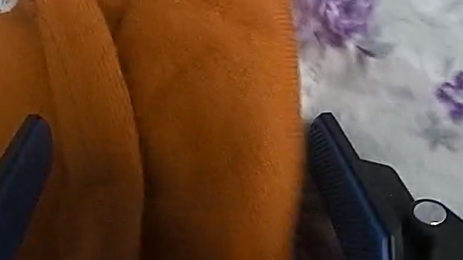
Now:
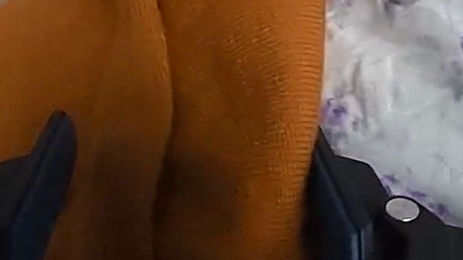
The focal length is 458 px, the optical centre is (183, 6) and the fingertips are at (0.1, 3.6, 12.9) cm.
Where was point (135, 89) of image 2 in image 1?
[105, 153]
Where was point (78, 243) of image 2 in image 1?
out of view
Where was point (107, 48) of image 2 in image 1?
[73, 110]
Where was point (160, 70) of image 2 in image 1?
[128, 135]
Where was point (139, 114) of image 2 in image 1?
[115, 184]
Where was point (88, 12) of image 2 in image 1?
[52, 69]
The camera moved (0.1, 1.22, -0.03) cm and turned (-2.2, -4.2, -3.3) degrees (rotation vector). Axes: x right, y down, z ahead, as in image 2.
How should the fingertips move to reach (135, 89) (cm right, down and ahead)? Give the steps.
Same point in image 1: (105, 153)
Lens distortion: too large to triangulate
Estimated depth ~ 12.6 cm
Right of the camera = (x - centre x) * depth / focal length = (135 - 183) * 12.6 / 458 = -1.3 cm
Down from the camera = (y - centre y) * depth / focal length = (89 - 6) * 12.6 / 458 = 2.3 cm
From the fingertips = (right, down, depth) - fingertips = (-1.3, 2.3, 12.6) - (0.1, 3.6, 12.9) = (-1.4, -1.3, -0.3) cm
Would closing now pinch that exact spot? maybe
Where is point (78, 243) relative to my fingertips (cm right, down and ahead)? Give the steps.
Same point in image 1: out of view, so can't triangulate
Estimated depth ~ 12.3 cm
Right of the camera ~ -3.2 cm
Down from the camera ~ 7.2 cm
From the fingertips = (right, down, depth) - fingertips = (-3.2, 7.2, 12.3) - (0.1, 3.6, 12.9) = (-3.3, 3.6, -0.6) cm
Would closing now pinch that exact spot? no
